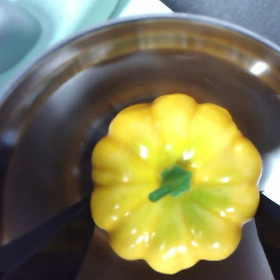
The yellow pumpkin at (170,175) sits 0.09 metres from the camera.
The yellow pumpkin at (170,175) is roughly 0.06 metres across.
